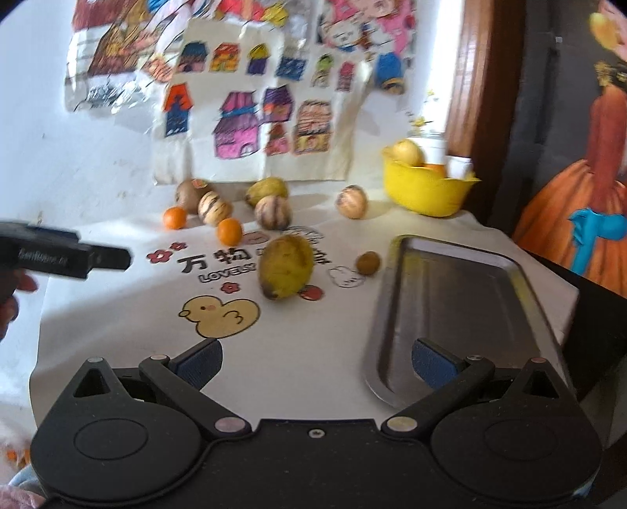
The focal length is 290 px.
quick check: the metal tray at <461, 304> or the spot at <296, 339> closer to cam? Answer in JSON.
Answer: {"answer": "spot at <296, 339>"}
How much is the distance from the metal tray at <461, 304> to the large yellow-green mango at <285, 265> in cm? Answer in JSON.
Answer: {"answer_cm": 20.2}
Let me check the distance from the spot at <392, 44> to the small brown fruit at <368, 262>. Report lengths in cm. Answer in JSON.
Answer: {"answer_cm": 49.3}
